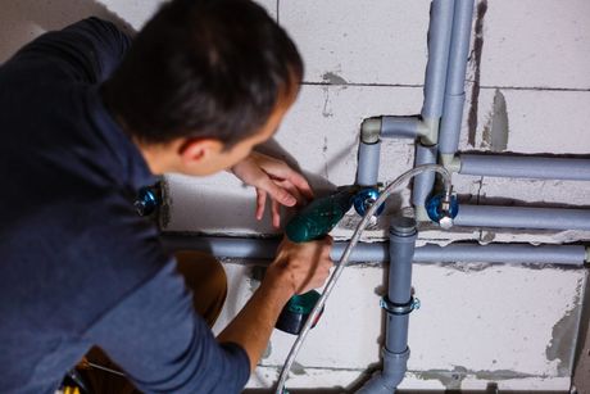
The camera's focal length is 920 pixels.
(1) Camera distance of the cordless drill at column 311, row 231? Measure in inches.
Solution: Roughly 57.6 inches from the viewpoint.
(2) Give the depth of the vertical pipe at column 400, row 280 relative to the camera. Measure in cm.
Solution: Looks like 158.0 centimeters.
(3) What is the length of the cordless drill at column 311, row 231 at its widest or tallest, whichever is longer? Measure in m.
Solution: I'd guess 0.249 meters.
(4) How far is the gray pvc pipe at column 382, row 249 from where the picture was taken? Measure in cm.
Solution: Approximately 162.0 centimeters.
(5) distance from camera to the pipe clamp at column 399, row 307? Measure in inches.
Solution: The depth is 62.9 inches.
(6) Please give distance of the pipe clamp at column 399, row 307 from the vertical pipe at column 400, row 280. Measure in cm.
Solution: My estimate is 5.2 centimeters.
